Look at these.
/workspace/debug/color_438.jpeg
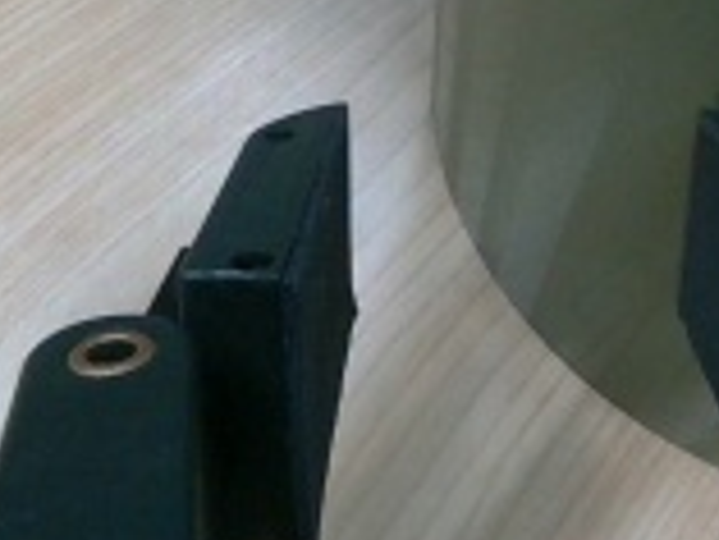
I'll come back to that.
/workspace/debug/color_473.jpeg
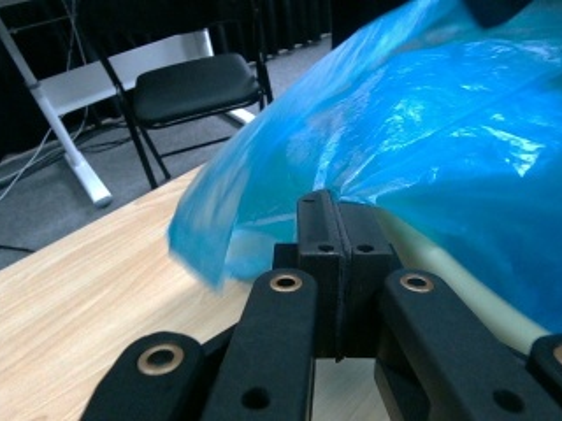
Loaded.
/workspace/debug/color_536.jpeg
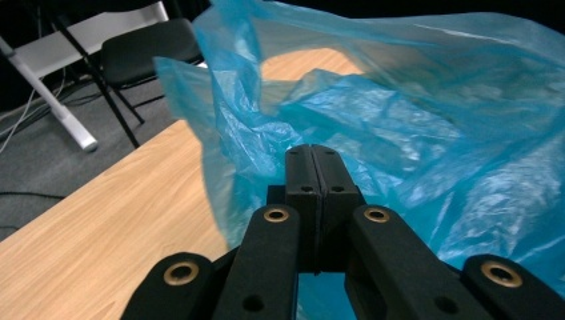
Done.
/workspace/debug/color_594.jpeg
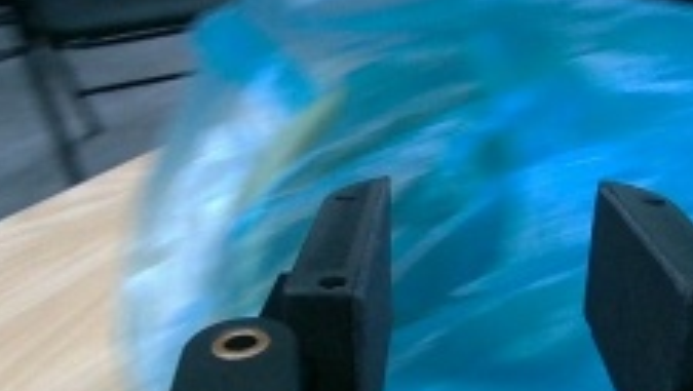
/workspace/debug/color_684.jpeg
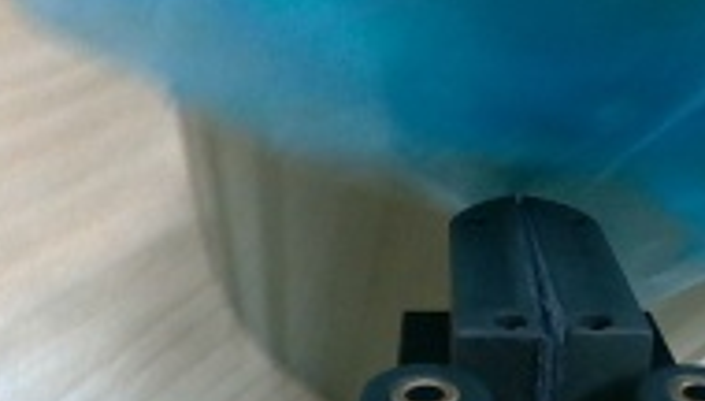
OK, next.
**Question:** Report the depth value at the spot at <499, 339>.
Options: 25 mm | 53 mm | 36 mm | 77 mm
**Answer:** 77 mm

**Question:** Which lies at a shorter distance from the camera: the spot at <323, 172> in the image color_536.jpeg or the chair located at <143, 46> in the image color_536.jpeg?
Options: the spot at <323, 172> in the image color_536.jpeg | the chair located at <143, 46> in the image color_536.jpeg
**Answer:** the spot at <323, 172> in the image color_536.jpeg

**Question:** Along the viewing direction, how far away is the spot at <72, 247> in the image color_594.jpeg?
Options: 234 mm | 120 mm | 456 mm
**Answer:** 456 mm

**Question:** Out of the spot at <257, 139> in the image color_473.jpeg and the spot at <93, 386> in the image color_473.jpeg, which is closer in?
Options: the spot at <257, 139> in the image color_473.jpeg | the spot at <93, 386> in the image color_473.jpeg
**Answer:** the spot at <257, 139> in the image color_473.jpeg

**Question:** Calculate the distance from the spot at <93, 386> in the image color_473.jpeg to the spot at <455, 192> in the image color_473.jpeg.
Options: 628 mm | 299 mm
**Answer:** 299 mm

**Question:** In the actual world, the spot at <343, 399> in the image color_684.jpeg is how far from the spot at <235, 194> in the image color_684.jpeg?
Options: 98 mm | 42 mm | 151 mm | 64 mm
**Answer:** 64 mm

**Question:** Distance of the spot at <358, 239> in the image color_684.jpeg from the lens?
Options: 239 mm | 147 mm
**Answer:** 147 mm

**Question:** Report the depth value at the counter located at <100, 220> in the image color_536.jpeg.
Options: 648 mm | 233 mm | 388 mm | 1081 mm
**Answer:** 388 mm

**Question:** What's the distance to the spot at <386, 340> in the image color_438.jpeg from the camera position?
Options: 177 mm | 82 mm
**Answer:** 177 mm

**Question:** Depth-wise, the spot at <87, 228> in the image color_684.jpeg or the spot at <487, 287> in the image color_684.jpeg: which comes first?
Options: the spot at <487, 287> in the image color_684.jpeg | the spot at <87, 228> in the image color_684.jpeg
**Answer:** the spot at <487, 287> in the image color_684.jpeg

